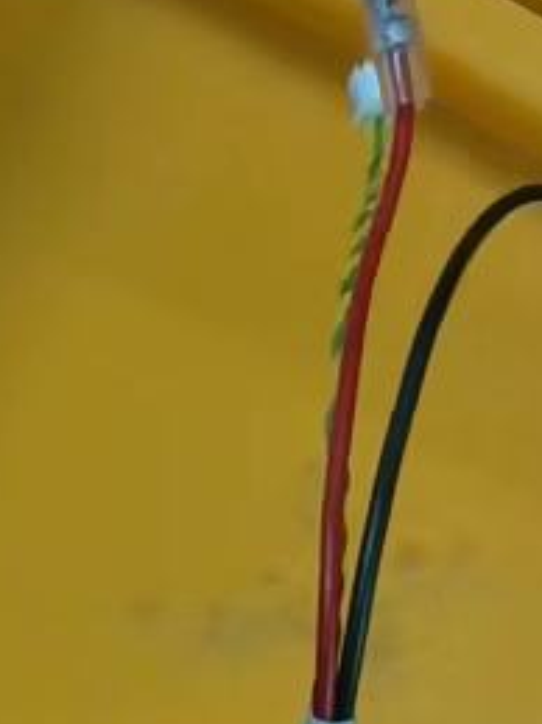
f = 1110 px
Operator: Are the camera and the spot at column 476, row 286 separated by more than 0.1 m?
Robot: Yes.
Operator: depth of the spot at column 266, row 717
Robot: 0.318 m.
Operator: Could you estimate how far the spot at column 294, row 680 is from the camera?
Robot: 0.315 m.
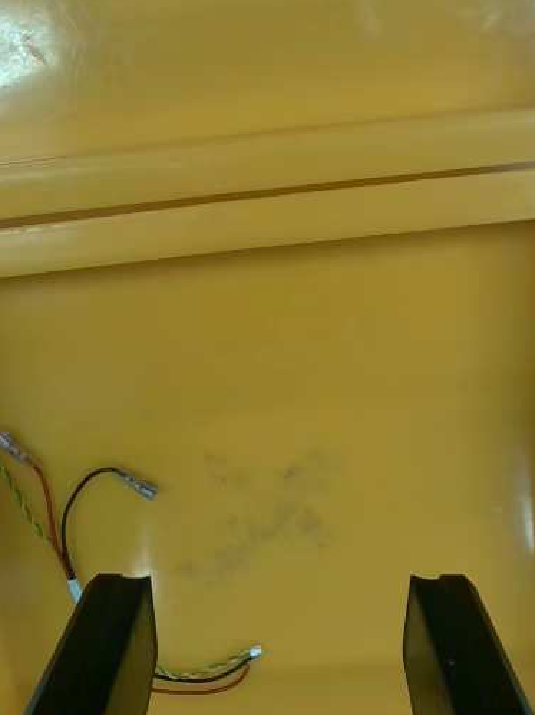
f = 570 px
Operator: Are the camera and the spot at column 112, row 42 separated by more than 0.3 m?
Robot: No.
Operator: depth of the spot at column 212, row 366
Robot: 0.256 m.
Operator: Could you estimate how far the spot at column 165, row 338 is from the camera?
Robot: 0.252 m.
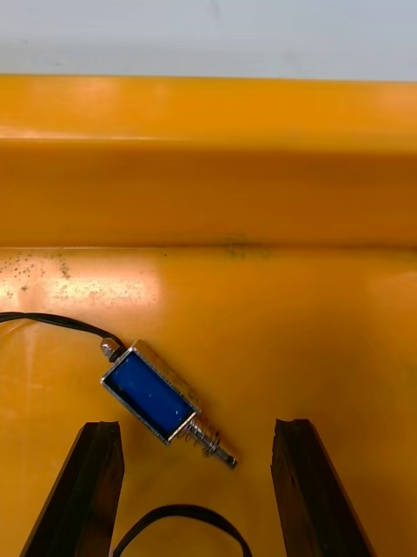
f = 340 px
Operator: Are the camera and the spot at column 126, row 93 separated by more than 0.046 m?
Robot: Yes.
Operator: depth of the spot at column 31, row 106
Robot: 0.064 m.
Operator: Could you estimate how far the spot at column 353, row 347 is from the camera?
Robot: 0.125 m.
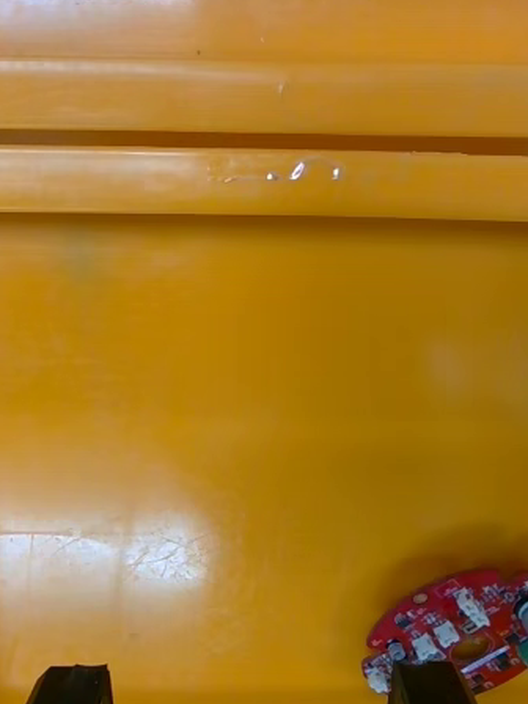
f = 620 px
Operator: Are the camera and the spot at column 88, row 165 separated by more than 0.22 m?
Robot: No.
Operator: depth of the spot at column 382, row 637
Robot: 0.261 m.
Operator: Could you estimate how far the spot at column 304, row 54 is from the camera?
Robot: 0.199 m.
